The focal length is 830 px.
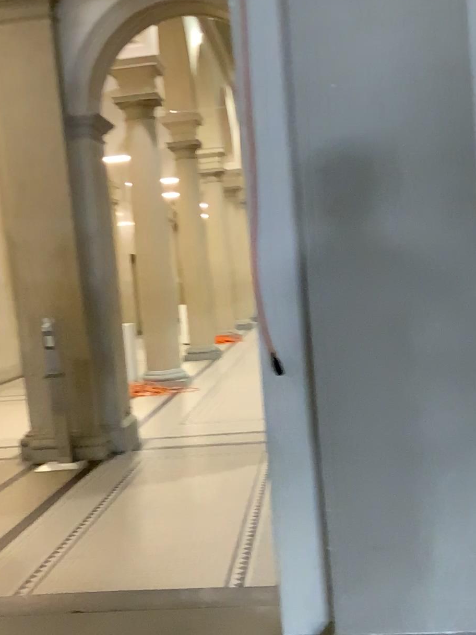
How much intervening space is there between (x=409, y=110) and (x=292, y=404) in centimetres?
105

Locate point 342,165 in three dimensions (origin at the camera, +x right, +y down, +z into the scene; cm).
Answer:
(34, -49, 276)

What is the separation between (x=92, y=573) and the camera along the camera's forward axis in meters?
4.40

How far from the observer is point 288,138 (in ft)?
9.27

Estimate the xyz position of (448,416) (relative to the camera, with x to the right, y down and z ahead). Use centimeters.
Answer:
(70, 33, 278)

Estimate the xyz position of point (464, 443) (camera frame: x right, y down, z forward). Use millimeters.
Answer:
(759, 425, 2808)

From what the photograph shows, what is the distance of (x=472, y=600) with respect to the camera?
2838mm

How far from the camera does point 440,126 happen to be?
2718mm

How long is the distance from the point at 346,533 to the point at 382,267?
0.91 metres

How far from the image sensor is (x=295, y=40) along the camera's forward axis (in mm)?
2752

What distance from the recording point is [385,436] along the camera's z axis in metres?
2.79

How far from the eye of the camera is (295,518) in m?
2.96

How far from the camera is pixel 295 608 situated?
9.88ft

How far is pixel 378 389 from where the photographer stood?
110 inches
